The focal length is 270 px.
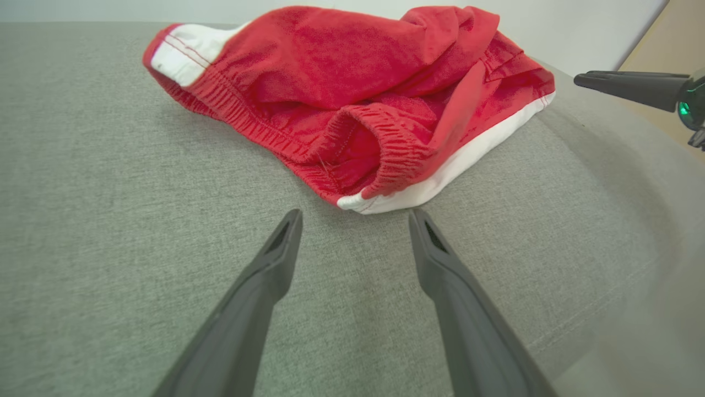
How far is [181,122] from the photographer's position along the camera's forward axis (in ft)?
0.544

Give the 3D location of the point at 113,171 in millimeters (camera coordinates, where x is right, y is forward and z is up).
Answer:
(-121, 134, 10)

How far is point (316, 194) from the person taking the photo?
15.2cm

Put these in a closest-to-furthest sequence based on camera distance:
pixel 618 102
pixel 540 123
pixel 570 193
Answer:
pixel 570 193, pixel 540 123, pixel 618 102

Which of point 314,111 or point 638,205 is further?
point 638,205

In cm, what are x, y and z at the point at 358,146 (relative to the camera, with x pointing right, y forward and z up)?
(0.5, 14.9, 2.4)

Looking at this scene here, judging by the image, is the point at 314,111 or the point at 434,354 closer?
the point at 434,354

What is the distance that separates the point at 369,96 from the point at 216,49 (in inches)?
3.72

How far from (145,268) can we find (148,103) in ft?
0.393

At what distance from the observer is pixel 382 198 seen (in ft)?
0.447

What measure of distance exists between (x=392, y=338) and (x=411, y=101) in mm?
151

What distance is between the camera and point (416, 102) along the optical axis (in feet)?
0.632

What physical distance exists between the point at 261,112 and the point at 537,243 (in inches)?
7.66

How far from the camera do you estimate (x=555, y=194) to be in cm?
20.4

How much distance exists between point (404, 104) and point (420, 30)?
48 millimetres

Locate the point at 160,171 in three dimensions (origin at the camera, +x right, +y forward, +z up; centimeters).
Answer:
(-10.0, 14.0, 1.0)

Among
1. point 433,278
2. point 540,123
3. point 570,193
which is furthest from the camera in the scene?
point 540,123

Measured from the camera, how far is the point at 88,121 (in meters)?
0.153

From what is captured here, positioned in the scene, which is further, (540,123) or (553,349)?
(540,123)

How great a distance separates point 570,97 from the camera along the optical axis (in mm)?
352

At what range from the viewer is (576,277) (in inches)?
6.61

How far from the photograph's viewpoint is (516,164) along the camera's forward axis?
21.6cm

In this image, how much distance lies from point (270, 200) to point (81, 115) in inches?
5.16
